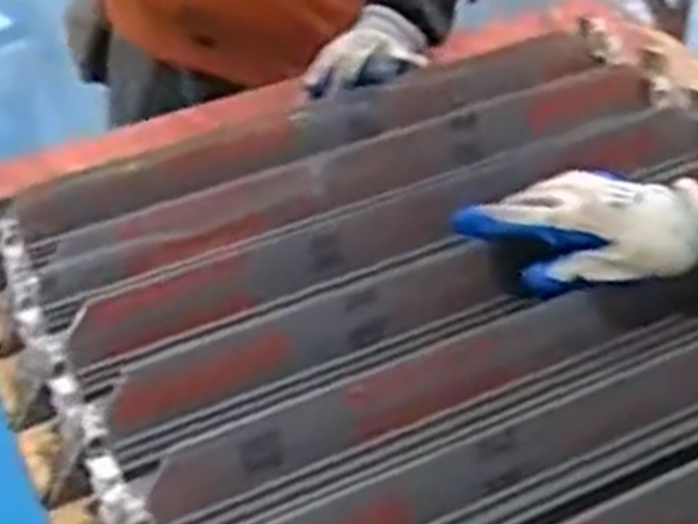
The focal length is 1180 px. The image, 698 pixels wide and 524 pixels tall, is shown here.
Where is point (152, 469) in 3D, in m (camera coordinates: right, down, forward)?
(-0.112, 0.118, 0.668)

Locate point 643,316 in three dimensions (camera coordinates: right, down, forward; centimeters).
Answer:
(19.8, 3.6, 81.1)

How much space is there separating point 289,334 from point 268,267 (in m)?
0.056

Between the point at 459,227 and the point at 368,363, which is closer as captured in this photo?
the point at 368,363

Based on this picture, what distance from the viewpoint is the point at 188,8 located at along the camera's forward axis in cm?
116.1

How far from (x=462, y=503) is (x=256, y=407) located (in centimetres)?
13.2

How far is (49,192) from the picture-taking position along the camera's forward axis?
34.39 inches

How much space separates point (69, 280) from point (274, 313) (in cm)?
15.3

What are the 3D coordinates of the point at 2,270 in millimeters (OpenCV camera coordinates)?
(-241, 6, 804)

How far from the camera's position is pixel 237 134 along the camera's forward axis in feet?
3.066

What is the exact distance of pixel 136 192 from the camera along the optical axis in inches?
35.07

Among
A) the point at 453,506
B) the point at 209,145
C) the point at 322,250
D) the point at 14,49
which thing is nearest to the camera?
the point at 453,506

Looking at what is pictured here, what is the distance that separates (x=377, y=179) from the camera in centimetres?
92.9

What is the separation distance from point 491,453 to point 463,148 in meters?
0.335

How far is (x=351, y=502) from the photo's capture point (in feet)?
2.182

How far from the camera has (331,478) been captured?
672 millimetres

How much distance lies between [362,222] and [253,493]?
0.748 feet

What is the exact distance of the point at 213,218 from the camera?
85.4 centimetres

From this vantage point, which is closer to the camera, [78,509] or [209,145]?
[78,509]

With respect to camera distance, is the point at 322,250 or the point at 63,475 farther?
the point at 322,250

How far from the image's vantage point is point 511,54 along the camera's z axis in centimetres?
100.9

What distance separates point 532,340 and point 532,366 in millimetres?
17

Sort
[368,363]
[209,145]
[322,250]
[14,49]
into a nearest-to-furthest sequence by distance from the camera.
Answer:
[368,363] < [322,250] < [209,145] < [14,49]
